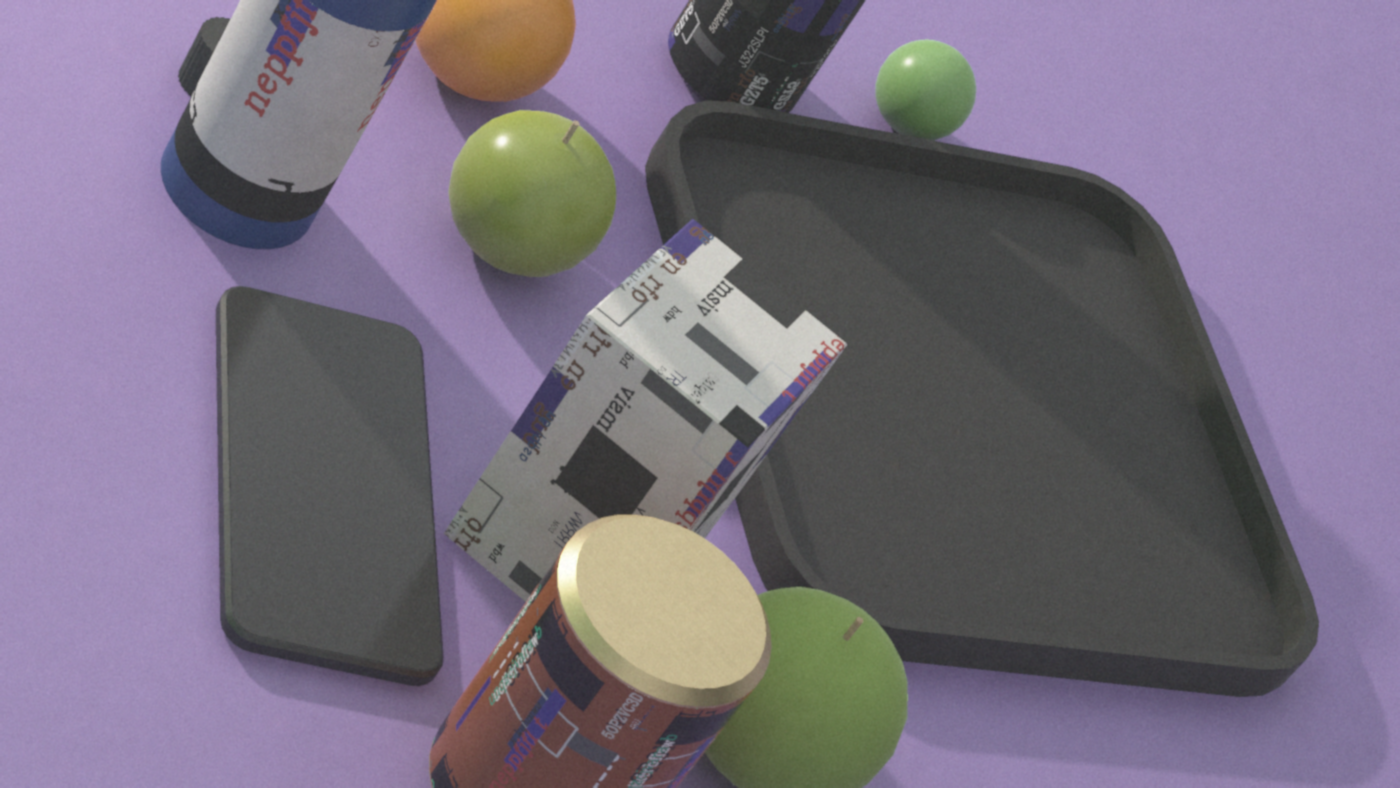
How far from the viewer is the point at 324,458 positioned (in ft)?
4.00

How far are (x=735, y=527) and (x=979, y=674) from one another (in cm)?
10.6

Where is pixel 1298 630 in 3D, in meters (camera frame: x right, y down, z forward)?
(0.235, 0.093, 1.391)

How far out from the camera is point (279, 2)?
121.1cm

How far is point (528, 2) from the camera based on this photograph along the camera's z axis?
1.36 metres

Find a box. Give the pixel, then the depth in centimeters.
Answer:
[649,409], 116.2 centimeters

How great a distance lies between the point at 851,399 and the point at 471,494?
0.697ft

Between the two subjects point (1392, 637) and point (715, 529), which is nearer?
point (715, 529)

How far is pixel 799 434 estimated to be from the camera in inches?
53.07

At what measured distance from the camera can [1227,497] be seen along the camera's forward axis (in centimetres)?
144.4

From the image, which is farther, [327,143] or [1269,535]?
[1269,535]

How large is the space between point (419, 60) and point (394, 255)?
11.3cm

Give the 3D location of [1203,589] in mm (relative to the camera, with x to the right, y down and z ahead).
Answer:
(199, 77, 1398)

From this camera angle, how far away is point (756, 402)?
1.17 meters

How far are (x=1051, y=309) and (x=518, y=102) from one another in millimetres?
242

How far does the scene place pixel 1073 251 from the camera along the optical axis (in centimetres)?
150.6

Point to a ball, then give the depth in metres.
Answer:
(925, 89), 1.479 metres

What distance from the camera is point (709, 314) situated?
1.18 m

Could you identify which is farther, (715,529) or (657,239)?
(657,239)
